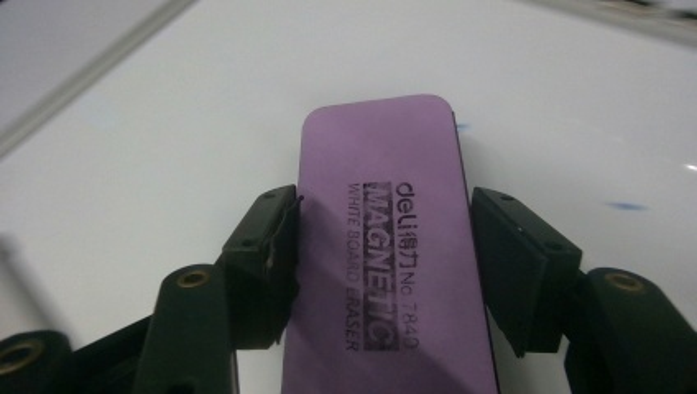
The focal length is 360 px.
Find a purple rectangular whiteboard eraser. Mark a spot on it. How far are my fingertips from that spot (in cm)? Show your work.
Where the fingertips would meet: at (376, 217), depth ≈ 11.2 cm
Purple rectangular whiteboard eraser: at (388, 332), depth ≈ 7.8 cm
Ahead = object depth − fingertip depth = 7.8 − 11.2 = -3.4 cm
Right of the fingertips ≈ 0.0 cm
Down from the fingertips ≈ 2.3 cm
Straight-line distance = √(ahead² + right² + down²) = √((-3.4)² + 0.0² + 2.3²) = 4.1 cm
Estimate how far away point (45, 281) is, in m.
0.147
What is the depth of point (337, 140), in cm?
10.1
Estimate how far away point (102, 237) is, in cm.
15.3
